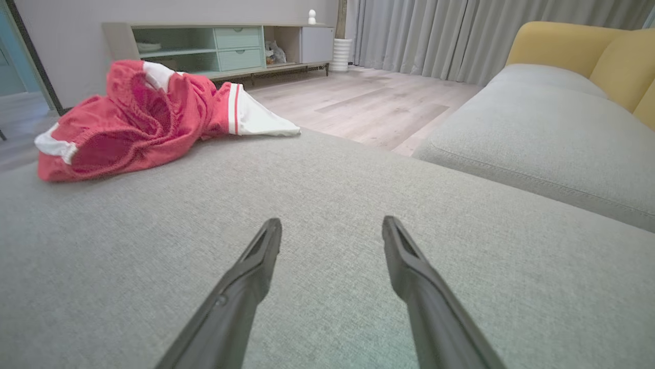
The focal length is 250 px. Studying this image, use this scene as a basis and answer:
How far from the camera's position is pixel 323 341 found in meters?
0.143

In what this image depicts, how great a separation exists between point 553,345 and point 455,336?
14.0cm

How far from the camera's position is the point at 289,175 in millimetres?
289

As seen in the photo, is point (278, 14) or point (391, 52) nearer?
point (278, 14)

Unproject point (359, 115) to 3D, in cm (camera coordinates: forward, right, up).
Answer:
(176.0, 22.4, 62.4)

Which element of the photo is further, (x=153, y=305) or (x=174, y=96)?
(x=174, y=96)

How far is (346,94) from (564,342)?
236.6 cm

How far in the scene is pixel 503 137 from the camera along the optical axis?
502 millimetres

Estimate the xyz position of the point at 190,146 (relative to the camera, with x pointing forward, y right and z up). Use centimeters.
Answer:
(32.5, -17.9, 7.5)

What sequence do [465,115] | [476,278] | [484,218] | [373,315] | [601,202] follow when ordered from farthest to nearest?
[465,115]
[601,202]
[484,218]
[476,278]
[373,315]

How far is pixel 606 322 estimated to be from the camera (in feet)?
0.499

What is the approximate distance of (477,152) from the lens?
18.97 inches

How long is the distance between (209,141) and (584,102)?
116.7 centimetres

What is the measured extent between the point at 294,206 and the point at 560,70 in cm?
231.8

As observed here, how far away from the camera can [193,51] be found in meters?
1.747

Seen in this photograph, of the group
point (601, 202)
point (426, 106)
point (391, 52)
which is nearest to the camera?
point (601, 202)

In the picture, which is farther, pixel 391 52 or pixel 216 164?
pixel 391 52

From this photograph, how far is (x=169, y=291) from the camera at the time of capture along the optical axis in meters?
0.169

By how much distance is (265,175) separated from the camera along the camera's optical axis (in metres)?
0.288

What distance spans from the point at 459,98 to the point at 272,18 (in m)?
1.959

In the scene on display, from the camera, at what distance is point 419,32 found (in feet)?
10.081

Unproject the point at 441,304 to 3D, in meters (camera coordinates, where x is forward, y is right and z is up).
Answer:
(0.066, 0.030, -0.026)

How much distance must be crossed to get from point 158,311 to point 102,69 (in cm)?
225.5
